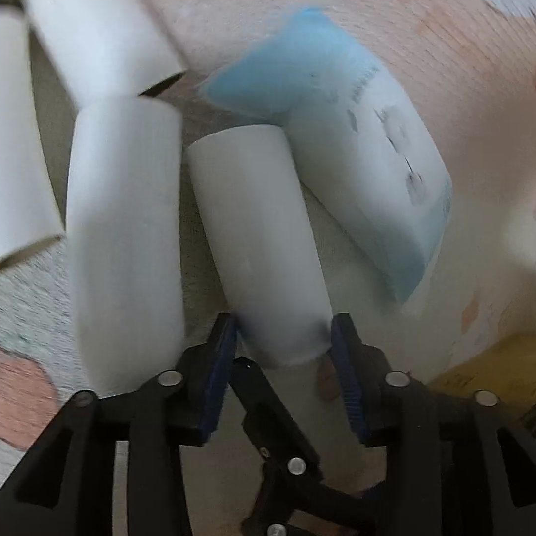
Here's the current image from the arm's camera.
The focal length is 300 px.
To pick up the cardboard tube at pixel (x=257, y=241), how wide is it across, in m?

I'd say 0.042 m.

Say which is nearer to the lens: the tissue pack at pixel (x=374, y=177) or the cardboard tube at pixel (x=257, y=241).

The cardboard tube is closer to the camera.

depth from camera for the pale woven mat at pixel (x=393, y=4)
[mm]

Close to 137 mm.

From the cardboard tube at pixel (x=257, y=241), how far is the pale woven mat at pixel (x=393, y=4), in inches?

Around 6.7 in, point to point.

